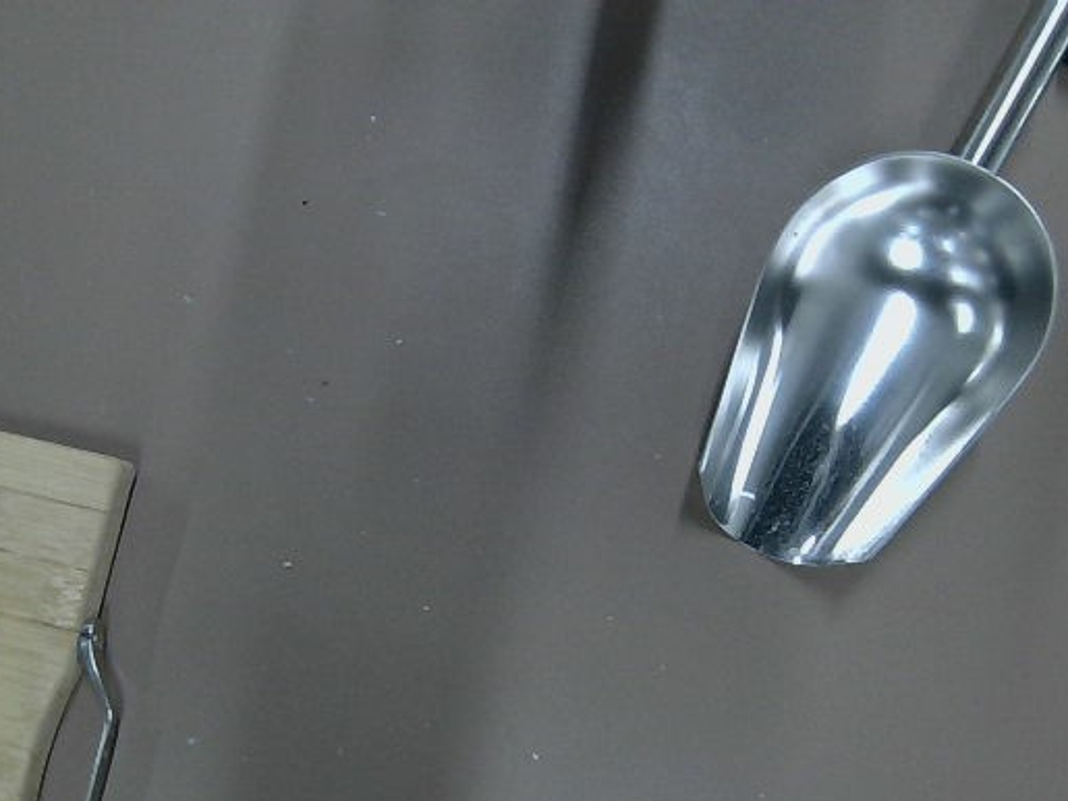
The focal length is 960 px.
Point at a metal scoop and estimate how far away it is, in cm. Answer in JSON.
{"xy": [896, 320], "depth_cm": 34.0}
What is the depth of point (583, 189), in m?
0.377
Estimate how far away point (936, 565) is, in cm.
35.9
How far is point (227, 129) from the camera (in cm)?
38.4
